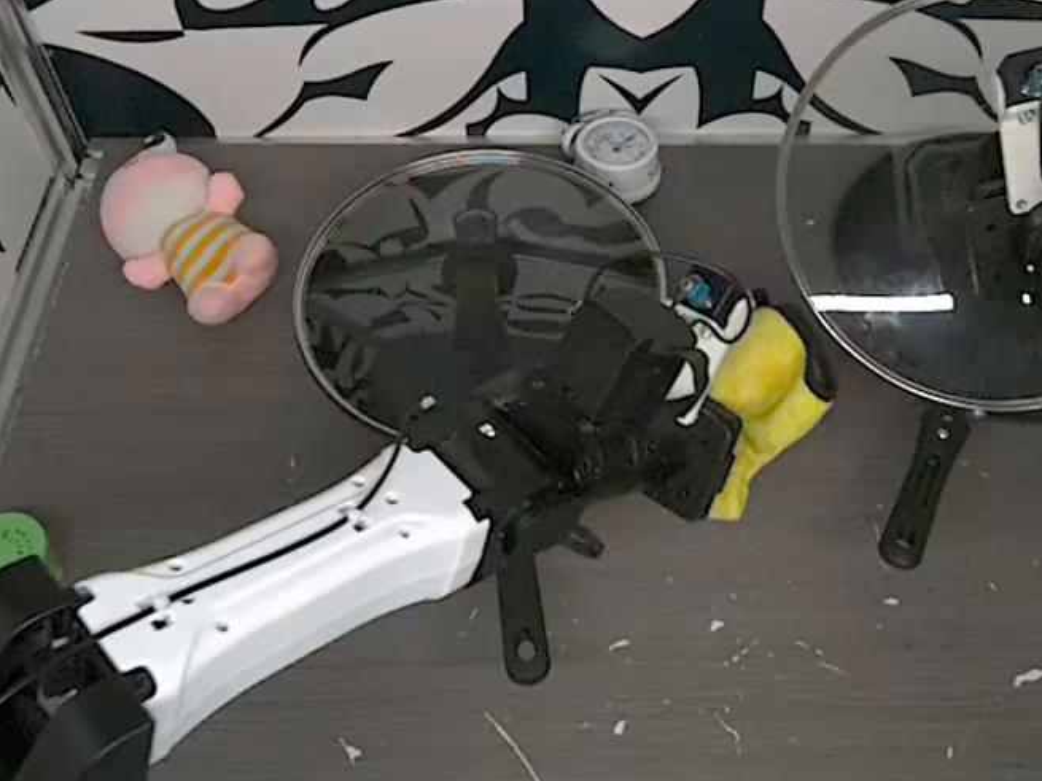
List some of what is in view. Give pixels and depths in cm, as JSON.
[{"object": "pink plush toy", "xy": [177, 221], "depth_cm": 108.0}]
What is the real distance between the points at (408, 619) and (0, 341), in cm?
75.1
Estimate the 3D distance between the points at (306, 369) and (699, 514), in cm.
37.3
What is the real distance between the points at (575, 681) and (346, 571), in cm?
43.0
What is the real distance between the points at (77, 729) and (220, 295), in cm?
66.3
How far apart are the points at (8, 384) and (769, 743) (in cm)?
73.1
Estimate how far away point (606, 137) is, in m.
1.188
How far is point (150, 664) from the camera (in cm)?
44.8
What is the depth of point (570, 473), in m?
0.624
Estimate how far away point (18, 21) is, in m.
1.131
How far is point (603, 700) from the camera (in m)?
0.877
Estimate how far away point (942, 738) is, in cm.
86.3
